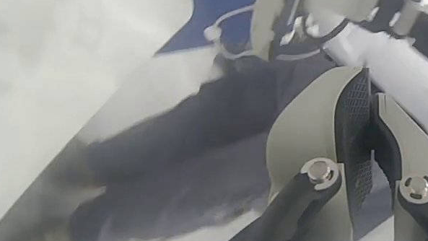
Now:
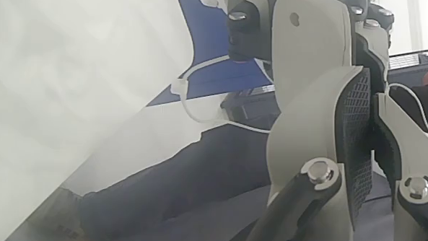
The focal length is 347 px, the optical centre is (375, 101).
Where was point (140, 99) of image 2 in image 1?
[147, 50]
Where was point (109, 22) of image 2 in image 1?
out of view
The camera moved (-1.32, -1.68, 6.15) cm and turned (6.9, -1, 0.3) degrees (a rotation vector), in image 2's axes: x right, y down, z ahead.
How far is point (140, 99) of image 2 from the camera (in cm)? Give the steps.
Match in image 1: (147, 50)
Lens distortion: too large to triangulate
Depth by eye ≈ 45.0 cm
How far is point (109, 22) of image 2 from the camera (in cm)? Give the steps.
Match in image 1: out of view, so can't triangulate
Depth by eye ≈ 41.2 cm
